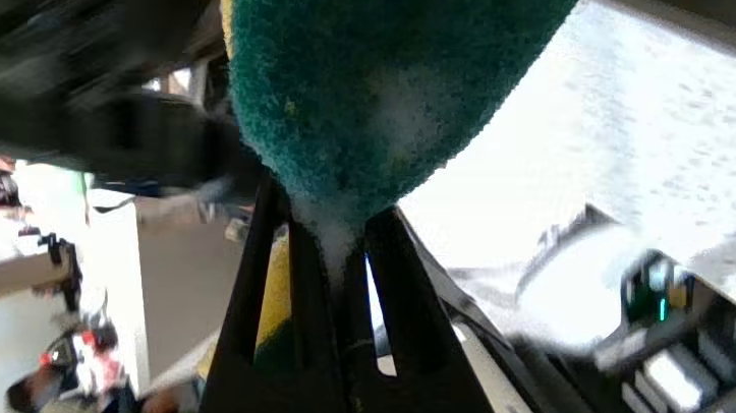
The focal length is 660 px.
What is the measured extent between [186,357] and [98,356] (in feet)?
0.822

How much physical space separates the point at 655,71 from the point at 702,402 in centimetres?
74.9

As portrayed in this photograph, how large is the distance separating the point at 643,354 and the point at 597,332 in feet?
0.660

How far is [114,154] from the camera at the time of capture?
18.02 inches

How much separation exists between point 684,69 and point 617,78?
0.032 m

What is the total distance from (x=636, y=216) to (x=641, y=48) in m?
0.082

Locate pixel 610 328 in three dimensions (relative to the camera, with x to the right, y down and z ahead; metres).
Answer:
(0.395, 0.203, 1.173)

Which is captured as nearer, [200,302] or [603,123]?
[603,123]

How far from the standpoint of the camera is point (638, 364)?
99.0 centimetres

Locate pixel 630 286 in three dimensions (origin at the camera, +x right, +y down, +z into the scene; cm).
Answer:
(41.0, 12.7, 112.6)

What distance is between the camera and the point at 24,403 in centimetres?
340.6

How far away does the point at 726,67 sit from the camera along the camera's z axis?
295 millimetres

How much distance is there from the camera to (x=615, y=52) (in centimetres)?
33.2

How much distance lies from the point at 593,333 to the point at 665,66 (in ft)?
3.146

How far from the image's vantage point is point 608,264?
1.148 m

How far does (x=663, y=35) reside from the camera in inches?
12.26

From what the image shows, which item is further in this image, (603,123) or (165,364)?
(165,364)

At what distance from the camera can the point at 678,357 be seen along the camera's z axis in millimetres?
1008

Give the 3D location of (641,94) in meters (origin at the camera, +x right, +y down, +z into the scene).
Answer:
(0.125, -0.052, 0.328)

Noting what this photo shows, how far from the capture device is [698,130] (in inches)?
12.29
